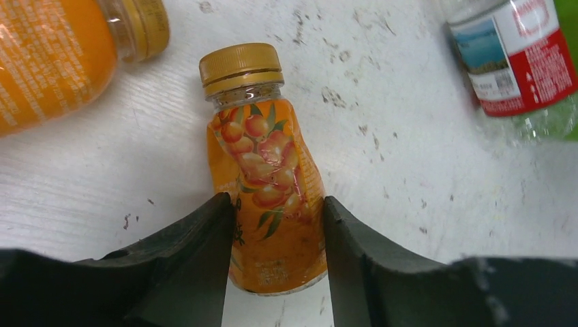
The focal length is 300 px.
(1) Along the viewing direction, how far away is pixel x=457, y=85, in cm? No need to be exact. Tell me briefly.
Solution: From where the picture was taken, pixel x=457, y=85 is about 27 cm away.
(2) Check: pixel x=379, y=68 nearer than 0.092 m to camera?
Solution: No
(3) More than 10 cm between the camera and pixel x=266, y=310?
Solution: Yes
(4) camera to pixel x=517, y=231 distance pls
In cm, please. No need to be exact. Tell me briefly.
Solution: The z-distance from the camera to pixel x=517, y=231 is 33 cm.
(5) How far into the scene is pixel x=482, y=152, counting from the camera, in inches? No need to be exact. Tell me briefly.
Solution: In camera coordinates, pixel x=482, y=152 has a depth of 11 in.
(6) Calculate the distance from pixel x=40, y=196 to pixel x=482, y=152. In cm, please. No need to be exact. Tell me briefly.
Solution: Taking depth into account, pixel x=40, y=196 and pixel x=482, y=152 are 35 cm apart.
